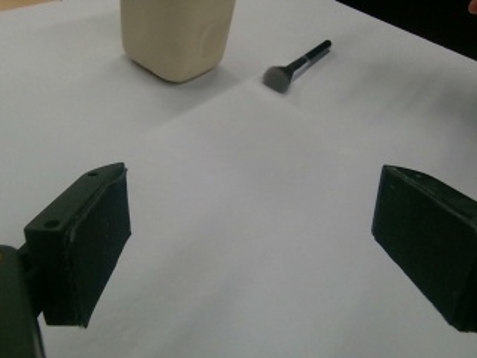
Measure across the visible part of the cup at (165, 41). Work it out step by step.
Physical size ≈ 9.5 cm
Endpoints: (122, 41), (225, 41)
Size in the image = 225 − 122 = 103 px
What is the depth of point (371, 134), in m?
0.313
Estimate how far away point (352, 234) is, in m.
0.226
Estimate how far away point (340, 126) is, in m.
0.312
